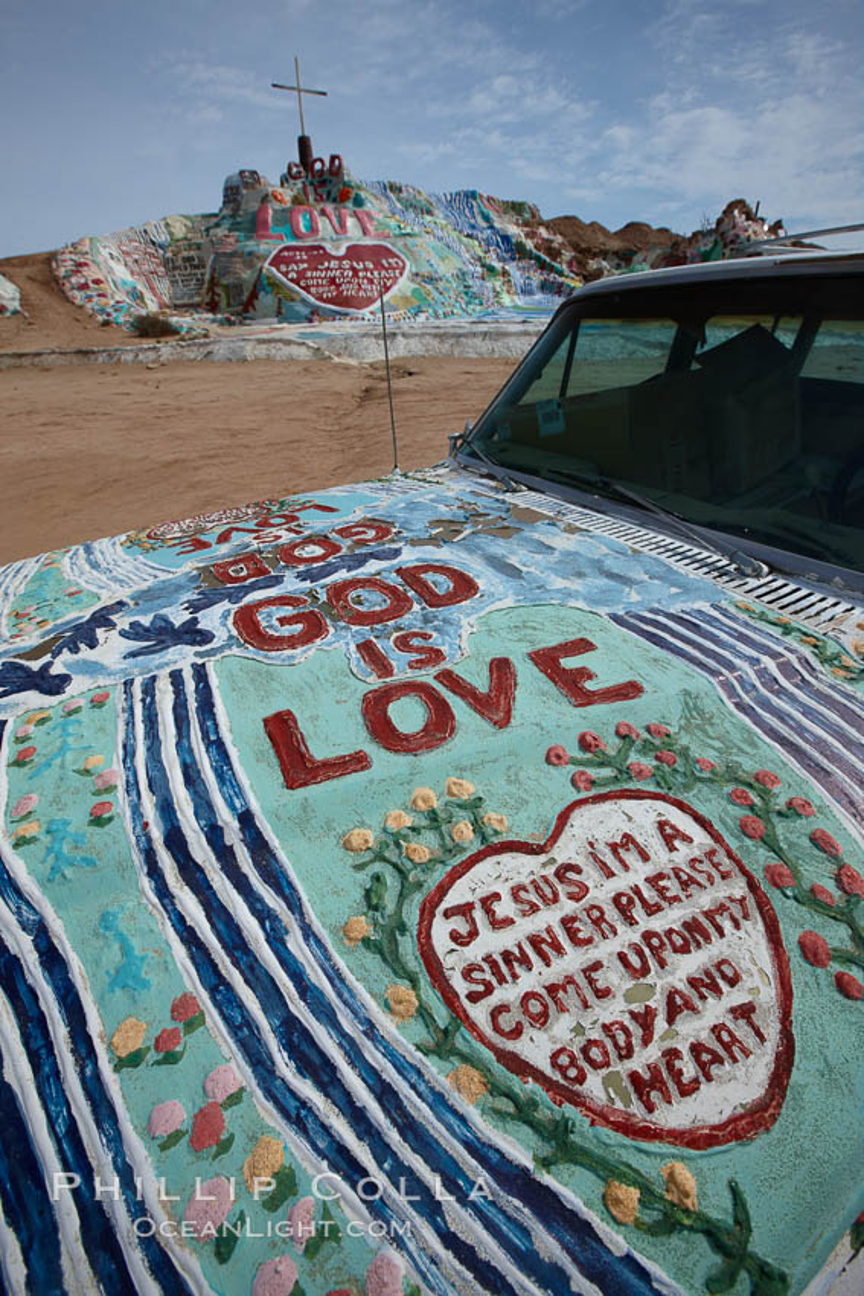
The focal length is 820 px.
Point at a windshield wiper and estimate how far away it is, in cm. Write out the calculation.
Pixel: (669, 520)
Edge pixels: (546, 468), (770, 572)
Span in the image = sqrt((770 - 546)^2 + (572 - 468)^2) = 247 px
Real span: about 41.5 cm
Depth = focal length * real span / span in the image = 820 * 41.5 / 247 = 137.8 cm
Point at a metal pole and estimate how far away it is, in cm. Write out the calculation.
Pixel: (389, 381)
Edge pixels: (380, 287), (396, 471)
Span in the image = sqrt((396 - 380)^2 + (471 - 287)^2) = 185 px
Real span: about 46.5 cm
Depth = focal length * real span / span in the image = 820 * 46.5 / 185 = 206.1 cm
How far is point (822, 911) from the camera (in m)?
0.831
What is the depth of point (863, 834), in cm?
89.3
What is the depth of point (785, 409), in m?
1.480
